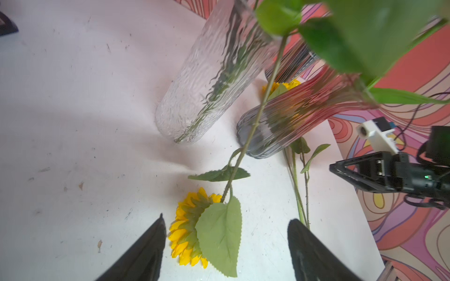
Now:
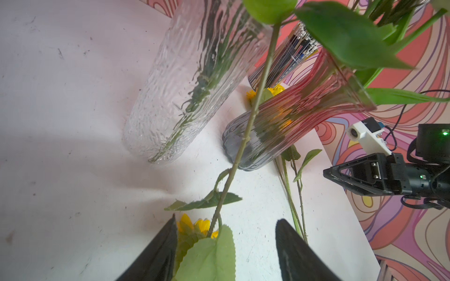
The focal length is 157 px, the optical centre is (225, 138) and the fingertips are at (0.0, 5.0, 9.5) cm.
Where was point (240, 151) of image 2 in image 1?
[250, 134]
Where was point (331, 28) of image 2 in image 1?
[325, 41]
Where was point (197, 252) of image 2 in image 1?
[211, 212]
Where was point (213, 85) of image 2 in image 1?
[232, 80]
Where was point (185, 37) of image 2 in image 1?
[213, 43]
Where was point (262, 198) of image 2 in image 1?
[269, 185]
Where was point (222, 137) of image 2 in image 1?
[236, 126]
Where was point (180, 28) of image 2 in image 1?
[210, 36]
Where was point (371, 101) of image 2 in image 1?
[373, 100]
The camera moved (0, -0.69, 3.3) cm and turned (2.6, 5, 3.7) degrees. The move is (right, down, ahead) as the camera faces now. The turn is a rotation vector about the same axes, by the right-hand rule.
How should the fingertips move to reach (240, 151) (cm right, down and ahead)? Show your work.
Match in image 1: (250, 134)
Lens distortion: small, but non-square pixels can throw off triangulation
Estimated depth ≈ 13.3 cm
Right of the camera = (x - centre x) * depth / focal length = (240 - 225) * 13.3 / 157 = 1.3 cm
Down from the camera = (y - centre y) * depth / focal length = (151 - 138) * 13.3 / 157 = 1.1 cm
Offset = (right, down, depth) - fingertips = (1.3, 1.1, 13.3) - (0.0, 5.0, 9.5) = (1.3, -3.9, 3.8) cm
Between the fingers? no
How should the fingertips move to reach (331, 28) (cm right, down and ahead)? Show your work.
Match in image 1: (325, 41)
Lens distortion: small
Without the rotation = (325, 41) rotated by (-2.6, -5, -3.7) degrees = (299, 49)
Shift in x = 299 - 331 = -32 px
Pixels from centre = 299 - 225 = 74 px
Depth = (focal length * move right - pixels from centre * move ahead) / shift = (157 * 0 - 74 * 3.3) / (-32) = (0 - 244.2) / (-32) = -244.2 / (-32) = 7.6 cm
Right of the camera ≈ 5.1 cm
Down from the camera ≈ -5.0 cm
Offset = (right, down, depth) - fingertips = (5.1, -5.0, 7.6) - (0.0, 5.0, 9.5) = (5.1, -10.0, -1.9) cm
Between the fingers? no
